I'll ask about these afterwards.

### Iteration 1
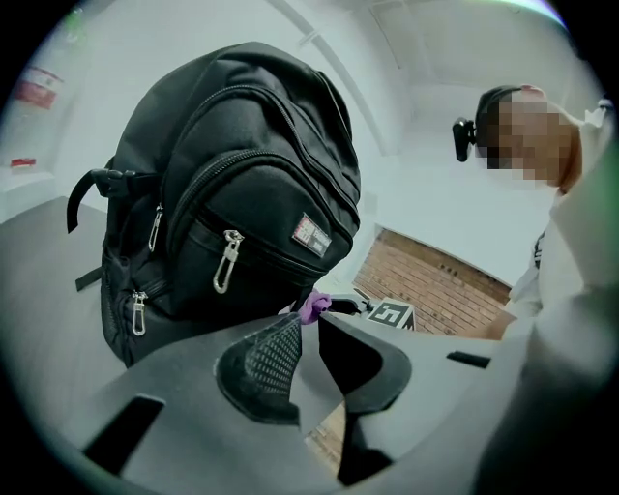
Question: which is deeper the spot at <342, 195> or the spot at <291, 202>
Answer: spot at <342, 195>

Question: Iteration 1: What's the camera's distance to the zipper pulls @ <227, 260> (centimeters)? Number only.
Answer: 9.3


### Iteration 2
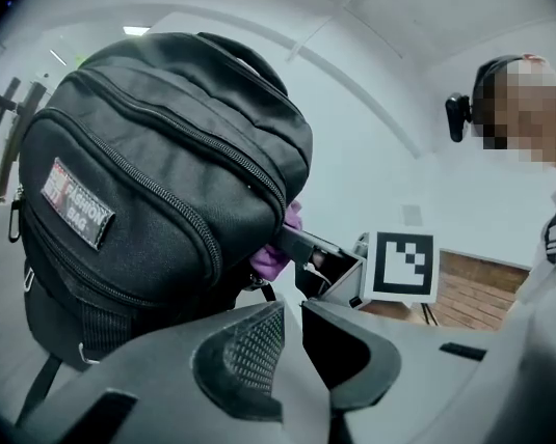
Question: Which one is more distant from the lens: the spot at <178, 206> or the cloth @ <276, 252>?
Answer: cloth @ <276, 252>

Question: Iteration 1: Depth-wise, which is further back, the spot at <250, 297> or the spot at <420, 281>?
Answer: spot at <420, 281>


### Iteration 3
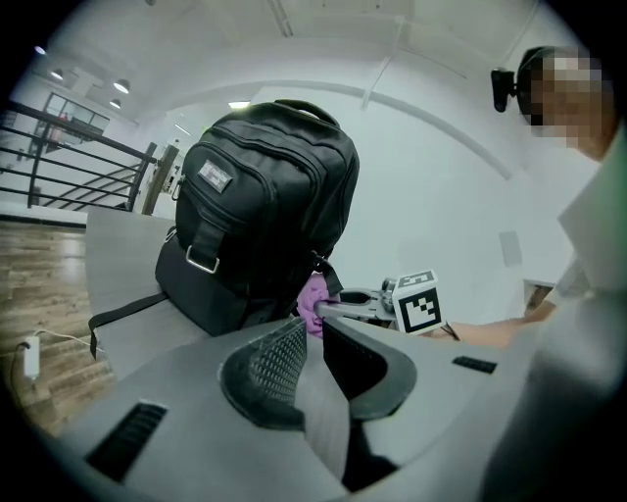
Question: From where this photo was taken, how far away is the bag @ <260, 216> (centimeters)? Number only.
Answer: 16.0

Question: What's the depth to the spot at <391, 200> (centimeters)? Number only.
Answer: 73.9

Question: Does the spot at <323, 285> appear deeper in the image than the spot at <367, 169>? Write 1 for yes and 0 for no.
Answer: 0

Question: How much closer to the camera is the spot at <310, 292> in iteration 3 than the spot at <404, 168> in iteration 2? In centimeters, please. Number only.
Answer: 71.4

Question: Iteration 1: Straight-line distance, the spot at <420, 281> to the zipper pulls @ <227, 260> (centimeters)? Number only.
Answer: 155.3

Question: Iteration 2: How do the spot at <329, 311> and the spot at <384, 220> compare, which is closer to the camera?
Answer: spot at <329, 311>

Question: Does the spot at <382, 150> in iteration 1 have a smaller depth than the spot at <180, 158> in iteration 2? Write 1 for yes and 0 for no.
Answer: 0

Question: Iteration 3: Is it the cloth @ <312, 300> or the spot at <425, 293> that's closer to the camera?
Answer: spot at <425, 293>

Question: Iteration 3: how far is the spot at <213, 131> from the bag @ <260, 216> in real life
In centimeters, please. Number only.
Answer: 20.2

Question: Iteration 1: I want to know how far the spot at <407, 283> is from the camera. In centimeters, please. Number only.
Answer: 121.9

